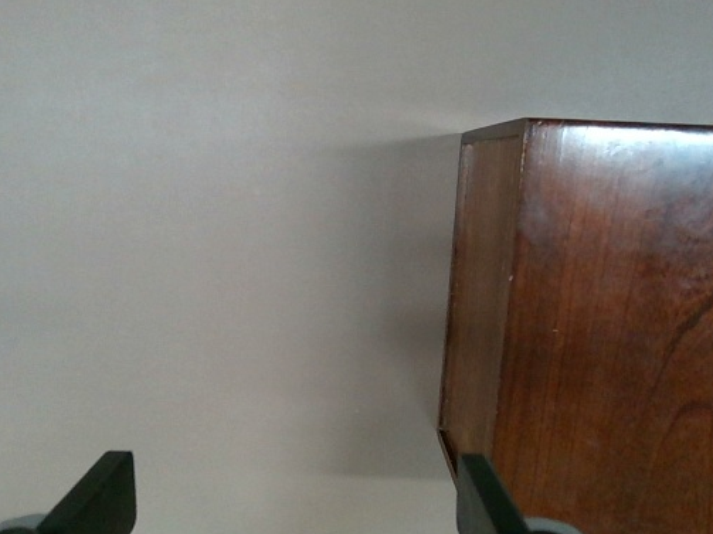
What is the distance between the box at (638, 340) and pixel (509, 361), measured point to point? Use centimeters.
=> 9.6
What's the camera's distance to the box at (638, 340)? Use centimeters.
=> 41.6
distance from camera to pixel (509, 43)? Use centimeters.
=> 57.8
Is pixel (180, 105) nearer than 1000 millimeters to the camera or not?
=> Yes
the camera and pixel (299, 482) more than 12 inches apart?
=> Yes
